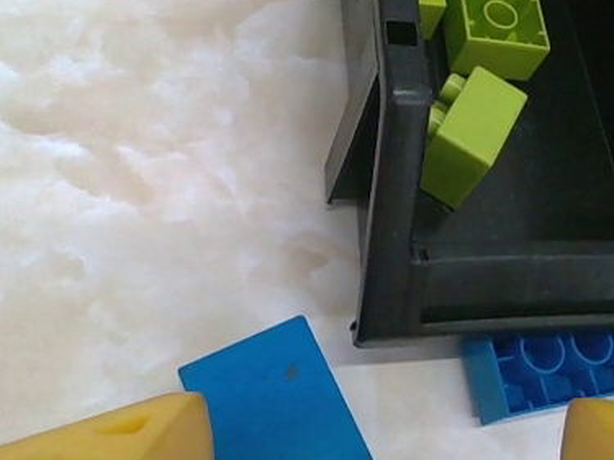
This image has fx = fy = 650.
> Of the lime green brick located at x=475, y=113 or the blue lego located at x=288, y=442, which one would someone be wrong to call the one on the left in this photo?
the lime green brick
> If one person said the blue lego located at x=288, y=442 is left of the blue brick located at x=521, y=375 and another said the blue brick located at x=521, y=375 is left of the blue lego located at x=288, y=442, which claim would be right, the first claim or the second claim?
the first claim
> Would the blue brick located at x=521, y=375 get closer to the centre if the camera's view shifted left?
no
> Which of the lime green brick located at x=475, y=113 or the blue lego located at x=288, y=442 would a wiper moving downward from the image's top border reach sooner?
the lime green brick
